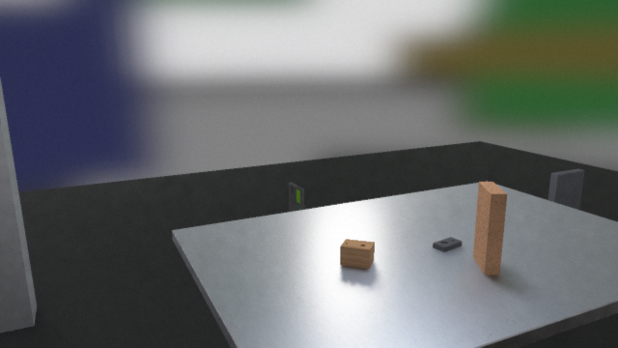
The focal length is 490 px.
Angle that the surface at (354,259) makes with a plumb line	0°
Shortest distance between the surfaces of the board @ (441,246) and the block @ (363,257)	0.17 m
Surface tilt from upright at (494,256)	0°
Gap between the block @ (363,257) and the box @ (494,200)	0.23 m
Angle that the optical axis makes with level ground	14°
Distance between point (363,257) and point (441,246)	0.22 m
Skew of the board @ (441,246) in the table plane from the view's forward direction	55°
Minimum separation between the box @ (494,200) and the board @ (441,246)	0.06 m
